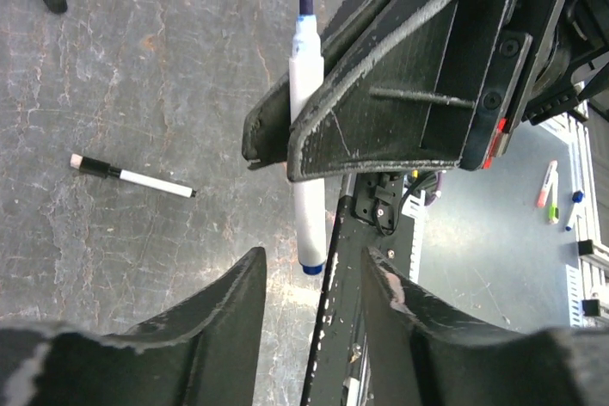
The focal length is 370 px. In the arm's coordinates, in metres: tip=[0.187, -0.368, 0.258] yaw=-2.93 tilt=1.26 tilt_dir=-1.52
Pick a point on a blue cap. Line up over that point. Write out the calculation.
Blue cap: at (310, 270)
Spot straight below the gripper: (202, 304)
Gap right in the image ≈ -0.009 m (measured parallel to the ground, though from here the point appears right of the landing spot)
Gap up in the image ≈ -0.010 m (measured parallel to the ground, though from here the point appears above the landing spot)
Image right, in the arm's axes = (cos(yaw), sin(yaw)) = (cos(-2.93), sin(-2.93)) = (-0.978, -0.210)
Image up, in the arm's axes = (-sin(yaw), cos(yaw)) = (0.210, -0.978)
Move = gap right * image right + gap up * image up = -0.009 * (-0.978, -0.210) + (-0.010) * (0.210, -0.978) = (0.007, 0.012) m
Target = tip + move = (0.187, -0.368) + (0.007, 0.012) = (0.194, -0.356) m
Length of the move = sqrt(0.007^2 + 0.012^2) = 0.014 m
Lined up before moving (within 0.02 m)? 0.014 < 0.02, so yes
